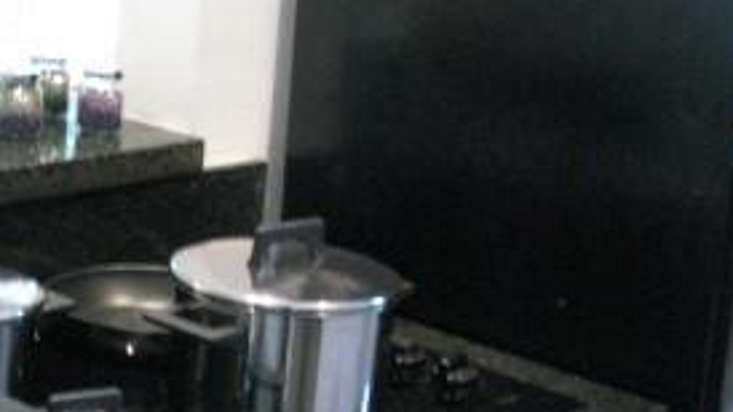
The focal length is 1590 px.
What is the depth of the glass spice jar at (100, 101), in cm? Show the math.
Endpoints: (99, 70), (99, 133)
Physical size ≈ 7.6 cm
Apparent size = 133 - 70 = 63 px
Distance from the camera = focal length * physical size / apparent size = 1590 * 7.6 / 63 = 191.8 cm
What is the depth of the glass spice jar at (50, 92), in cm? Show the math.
Endpoints: (46, 58), (63, 118)
Physical size ≈ 7.5 cm
Apparent size = sqrt((63 - 46)^2 + (118 - 58)^2) = 62 px
Distance from the camera = focal length * physical size / apparent size = 1590 * 7.5 / 62 = 192.3 cm
